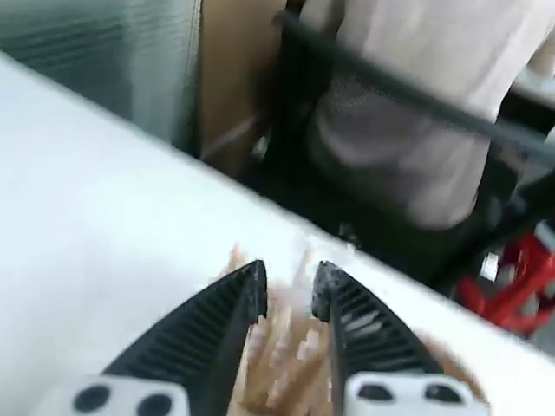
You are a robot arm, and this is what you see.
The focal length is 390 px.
Is point (20, 141) nearer than 10 inches to the camera or not? (yes/no)
Answer:
no
How long would a straight line from point (185, 22) to point (97, 44) be? Use a full sentence.
Answer:
The Euclidean distance from point (185, 22) to point (97, 44) measures 10.2 inches.
Which is the closer of the two, point (104, 287) or point (56, 35)? Use a full sentence.
Answer:
In the depth comparison of point (104, 287) and point (56, 35), the closer one is point (104, 287).
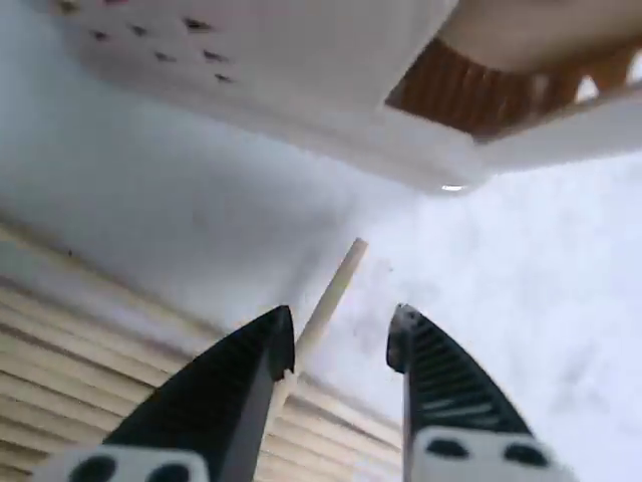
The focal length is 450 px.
Is point (23, 73) nearer than 10 inches to the camera or not? (yes/no)
Answer:
yes
How long would a straight line from point (243, 124) to point (486, 236) be? Use a full sentence.
Answer:
The Euclidean distance from point (243, 124) to point (486, 236) measures 3.4 inches.
Which is the closer of the two, point (420, 371) or point (157, 271)? Use a full sentence.
Answer:
In the depth comparison of point (420, 371) and point (157, 271), the closer one is point (420, 371).
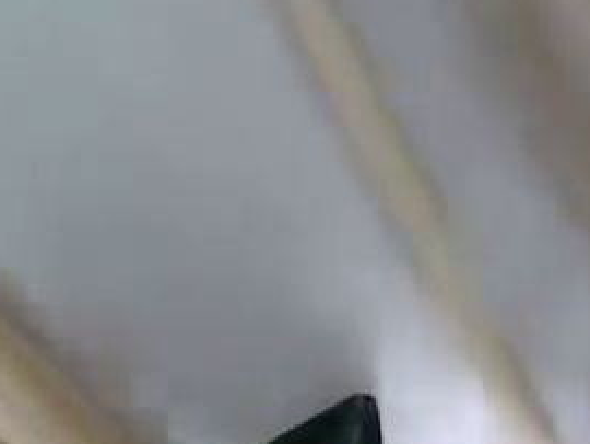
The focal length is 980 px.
Is point (556, 344) nearer than 3 inches to the camera or not? (yes/no)
Answer:
no
How long would a straight line from point (151, 381) to point (156, 47) be? Use a full sentence.
Answer:
The Euclidean distance from point (151, 381) to point (156, 47) measures 1.6 inches.
